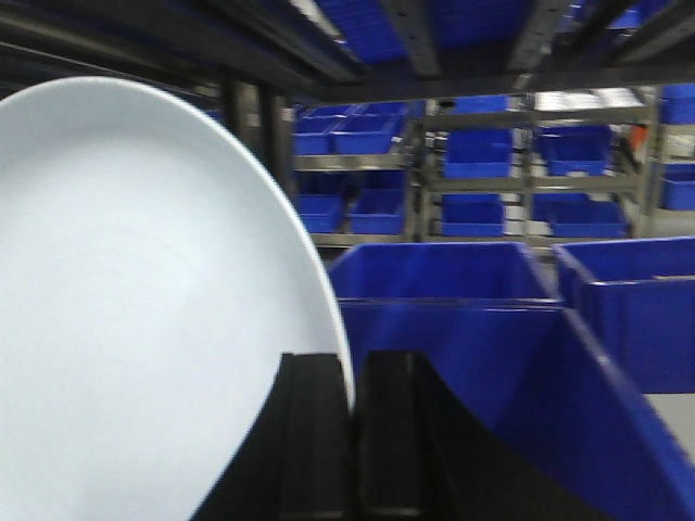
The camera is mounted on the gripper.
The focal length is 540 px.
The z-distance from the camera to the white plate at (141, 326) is 16.2 cm.
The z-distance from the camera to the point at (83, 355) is 17.0 cm.
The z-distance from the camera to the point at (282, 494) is 7.3 cm.
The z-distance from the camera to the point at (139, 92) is 14.3 cm.
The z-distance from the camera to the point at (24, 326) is 17.6 cm.
